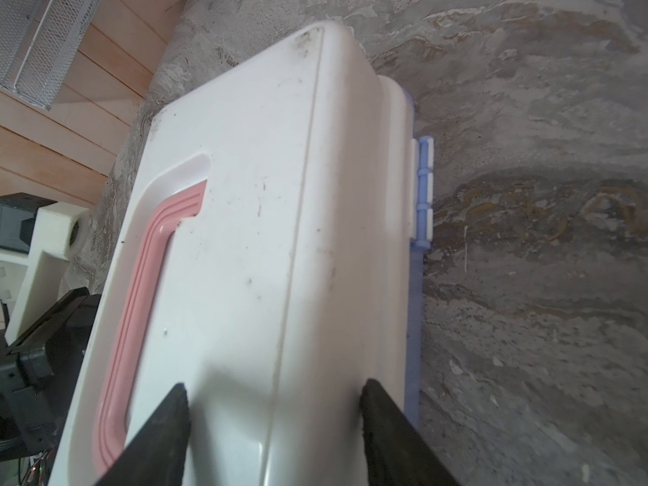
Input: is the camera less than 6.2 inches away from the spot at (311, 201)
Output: Yes.
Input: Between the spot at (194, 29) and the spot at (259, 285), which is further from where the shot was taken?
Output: spot at (194, 29)
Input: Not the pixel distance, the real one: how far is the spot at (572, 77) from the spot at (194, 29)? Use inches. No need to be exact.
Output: 22
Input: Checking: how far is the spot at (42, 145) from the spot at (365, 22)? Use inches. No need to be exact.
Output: 24
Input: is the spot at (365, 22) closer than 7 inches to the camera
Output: No.
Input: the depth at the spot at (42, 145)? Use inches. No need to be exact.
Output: 18
